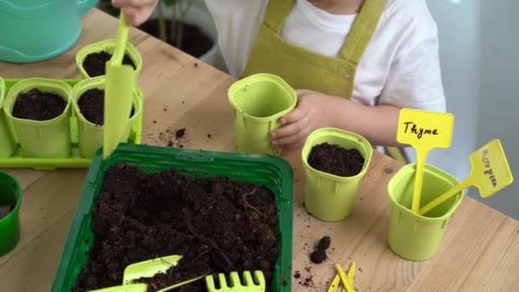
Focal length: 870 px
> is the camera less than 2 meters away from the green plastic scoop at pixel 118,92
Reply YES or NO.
YES
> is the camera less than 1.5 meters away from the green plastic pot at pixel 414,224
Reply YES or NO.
YES
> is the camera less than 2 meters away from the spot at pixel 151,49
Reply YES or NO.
YES
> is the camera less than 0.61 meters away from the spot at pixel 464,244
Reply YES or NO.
NO
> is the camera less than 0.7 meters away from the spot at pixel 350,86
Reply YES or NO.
NO
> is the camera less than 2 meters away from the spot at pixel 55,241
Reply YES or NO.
YES
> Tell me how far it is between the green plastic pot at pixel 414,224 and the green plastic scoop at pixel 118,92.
0.349 meters
